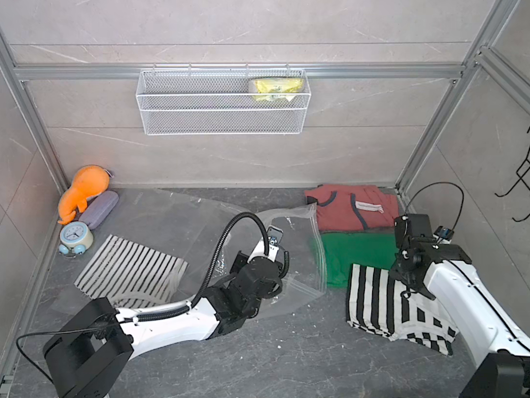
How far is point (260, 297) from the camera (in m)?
0.64
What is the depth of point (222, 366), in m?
0.85
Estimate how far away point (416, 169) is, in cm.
118.5
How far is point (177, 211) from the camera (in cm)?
116.4
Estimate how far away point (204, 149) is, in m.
1.15
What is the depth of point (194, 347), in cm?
87.8
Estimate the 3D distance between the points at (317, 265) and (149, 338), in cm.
64.2
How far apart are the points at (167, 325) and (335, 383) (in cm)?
51.8
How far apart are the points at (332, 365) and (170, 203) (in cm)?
67.9
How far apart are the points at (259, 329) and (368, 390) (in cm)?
28.2
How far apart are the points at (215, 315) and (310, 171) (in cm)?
79.3
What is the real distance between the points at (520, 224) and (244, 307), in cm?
67.0
